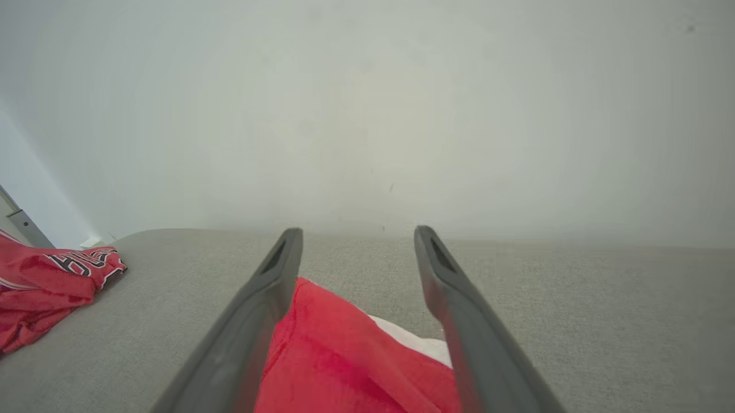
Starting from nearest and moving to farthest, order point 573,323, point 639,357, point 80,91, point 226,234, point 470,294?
point 470,294 < point 639,357 < point 573,323 < point 226,234 < point 80,91

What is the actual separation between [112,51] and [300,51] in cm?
44.3

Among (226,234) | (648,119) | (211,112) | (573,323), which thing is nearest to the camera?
(573,323)

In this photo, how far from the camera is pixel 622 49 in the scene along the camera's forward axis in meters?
0.313

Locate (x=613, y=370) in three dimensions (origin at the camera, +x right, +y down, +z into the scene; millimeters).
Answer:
(170, 99, 182)

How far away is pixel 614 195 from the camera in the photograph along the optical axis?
1.301ft

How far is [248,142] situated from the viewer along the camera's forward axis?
0.552 meters

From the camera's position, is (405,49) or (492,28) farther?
(405,49)

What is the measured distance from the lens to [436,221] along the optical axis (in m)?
0.514

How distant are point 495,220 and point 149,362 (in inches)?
19.77

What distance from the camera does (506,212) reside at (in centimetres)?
46.3

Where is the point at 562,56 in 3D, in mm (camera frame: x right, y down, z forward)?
(245, -215, 336)

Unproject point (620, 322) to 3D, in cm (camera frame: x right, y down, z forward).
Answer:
(20.2, 7.6, 21.2)

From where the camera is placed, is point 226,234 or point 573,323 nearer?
point 573,323

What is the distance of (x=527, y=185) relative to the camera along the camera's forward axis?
430 mm

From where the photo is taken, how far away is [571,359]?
0.194 meters

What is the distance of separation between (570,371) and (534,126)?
0.329 m

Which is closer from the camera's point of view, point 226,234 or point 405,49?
point 405,49

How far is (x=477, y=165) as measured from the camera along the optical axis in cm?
43.8

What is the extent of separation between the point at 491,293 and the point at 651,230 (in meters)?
0.352

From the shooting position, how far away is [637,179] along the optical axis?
377mm

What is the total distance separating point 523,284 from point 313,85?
0.419 metres

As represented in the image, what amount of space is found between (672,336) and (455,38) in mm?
391
